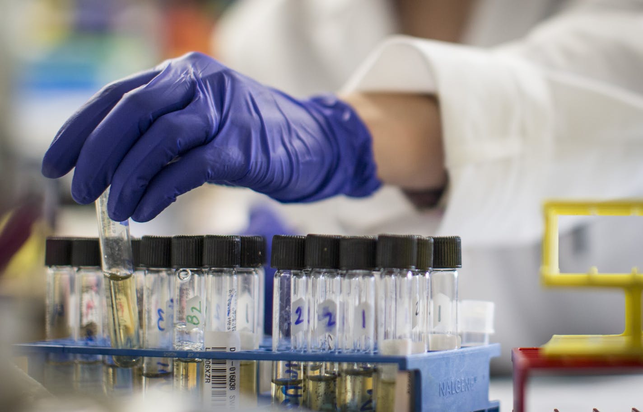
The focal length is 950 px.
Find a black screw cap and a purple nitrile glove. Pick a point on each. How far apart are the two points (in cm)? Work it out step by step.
Black screw cap: pixel (397, 251), depth ≈ 44.6 cm
Purple nitrile glove: pixel (207, 140), depth ≈ 49.0 cm
Offset across the image ≈ 10.9 cm
Depth offset = 49.0 − 44.6 = 4.4 cm
Total distance = √(offset across the image² + depth offset²) = √(10.9² + 4.4²) = 11.8 cm
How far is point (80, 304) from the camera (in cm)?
50.8
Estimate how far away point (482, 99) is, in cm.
65.1
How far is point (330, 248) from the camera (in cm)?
45.8
